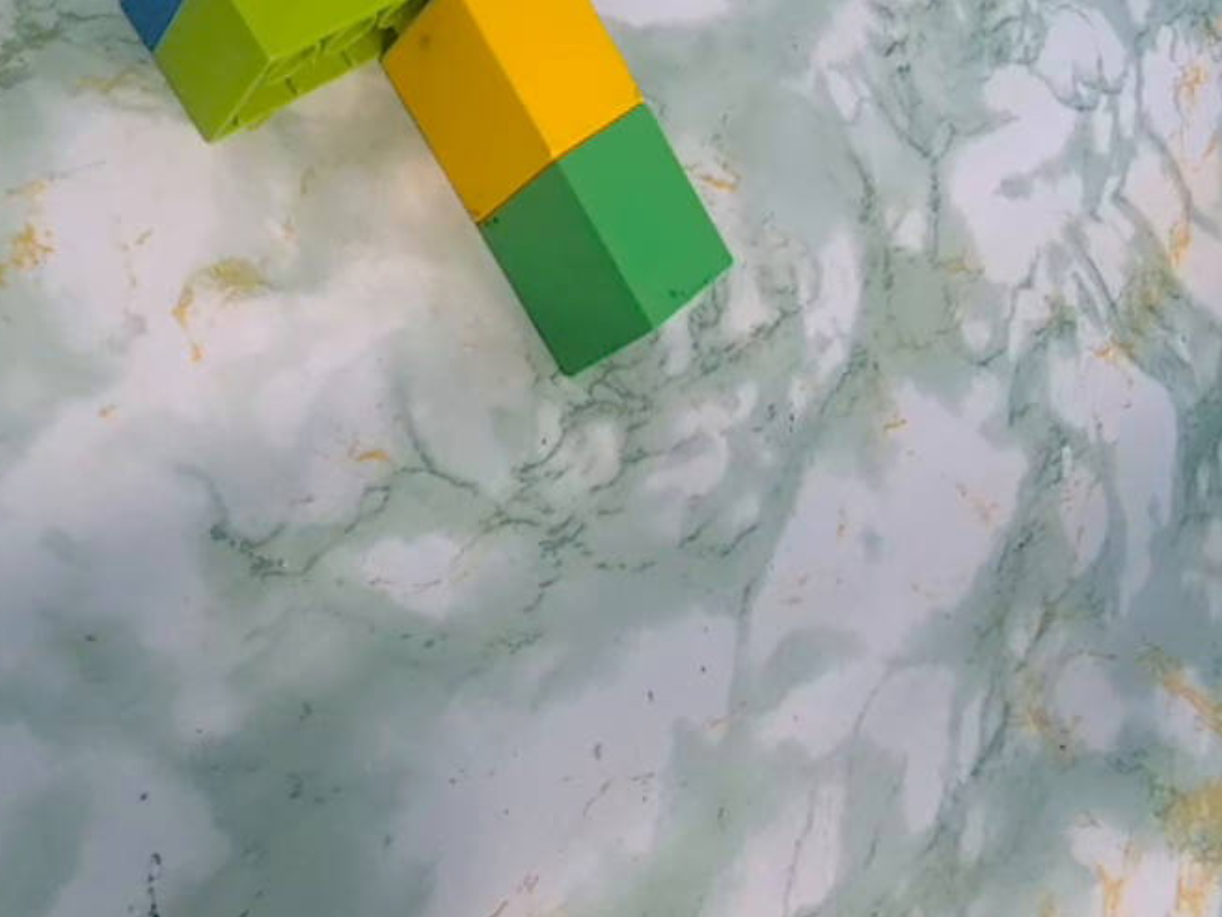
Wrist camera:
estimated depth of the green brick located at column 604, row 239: 10.2 inches
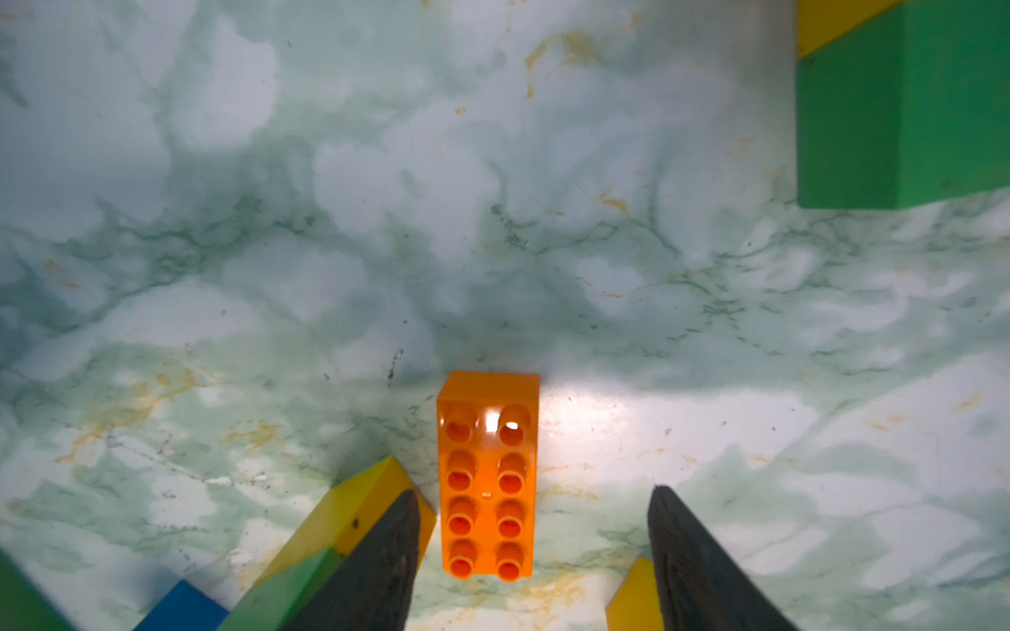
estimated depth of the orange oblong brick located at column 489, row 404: 4.2 inches
